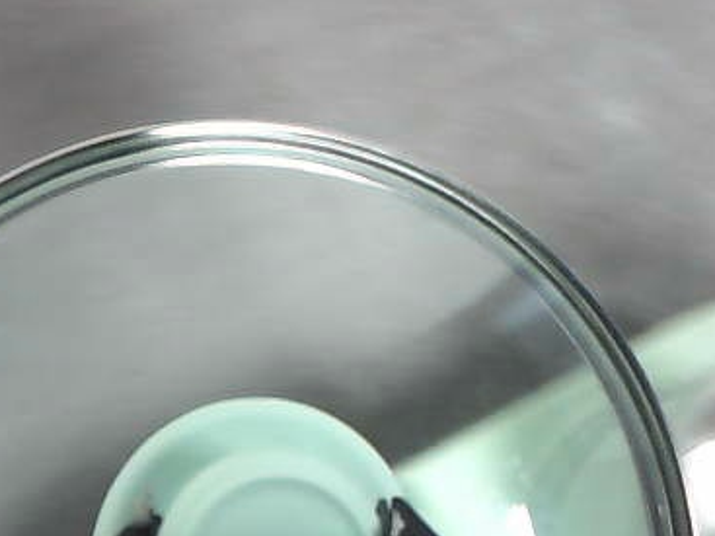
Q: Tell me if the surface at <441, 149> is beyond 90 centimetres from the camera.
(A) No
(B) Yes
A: (A)
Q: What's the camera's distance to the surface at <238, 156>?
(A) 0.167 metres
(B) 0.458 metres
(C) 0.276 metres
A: (A)
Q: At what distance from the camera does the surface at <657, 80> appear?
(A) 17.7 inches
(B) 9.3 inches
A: (A)
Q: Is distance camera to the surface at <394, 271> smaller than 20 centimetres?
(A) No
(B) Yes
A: (A)
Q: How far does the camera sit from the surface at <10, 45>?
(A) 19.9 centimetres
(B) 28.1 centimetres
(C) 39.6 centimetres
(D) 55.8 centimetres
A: (C)
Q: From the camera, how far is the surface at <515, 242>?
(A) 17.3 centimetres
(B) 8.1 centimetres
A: (A)
